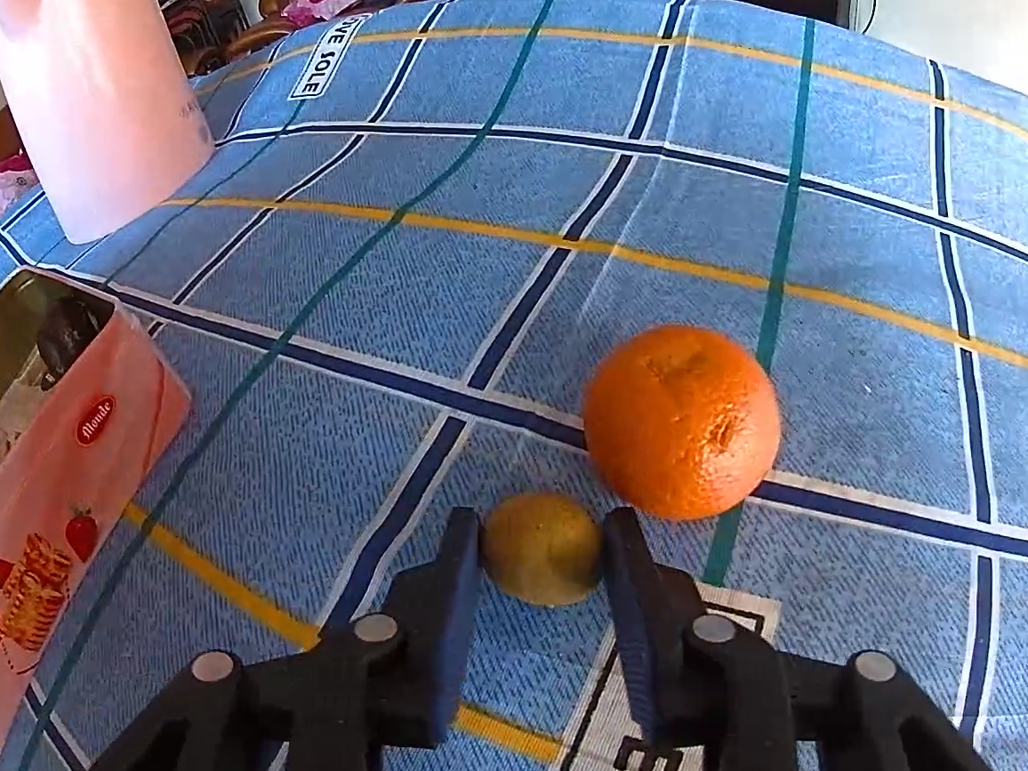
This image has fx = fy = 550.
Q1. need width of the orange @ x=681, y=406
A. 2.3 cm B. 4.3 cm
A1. B.

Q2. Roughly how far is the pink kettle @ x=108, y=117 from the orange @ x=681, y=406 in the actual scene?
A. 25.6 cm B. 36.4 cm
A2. B.

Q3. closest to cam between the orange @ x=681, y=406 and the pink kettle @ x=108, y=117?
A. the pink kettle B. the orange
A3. B.

